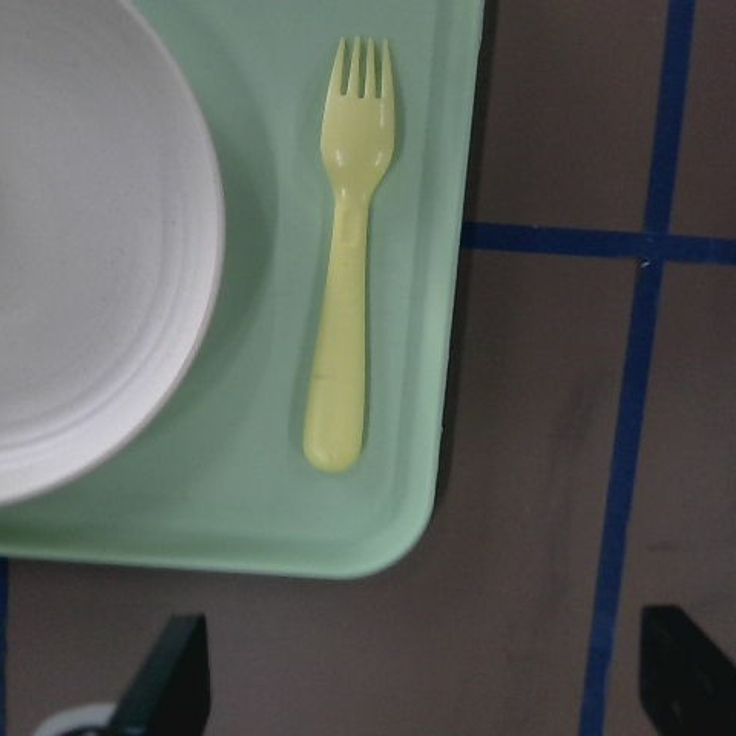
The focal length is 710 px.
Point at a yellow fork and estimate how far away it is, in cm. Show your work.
Position in the image: (358, 118)
Edges: (338, 471), (361, 64)
Size in the image = sqrt((361 - 338)**2 + (471 - 64)**2) = 408 px
Real size ~ 14.9 cm
Depth = focal length * real size / size in the image = 710 * 14.9 / 408 = 25.9 cm
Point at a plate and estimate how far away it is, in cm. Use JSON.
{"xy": [78, 206], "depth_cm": 26.1}
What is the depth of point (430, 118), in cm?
25.8
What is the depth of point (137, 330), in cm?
26.4
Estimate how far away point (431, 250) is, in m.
0.261
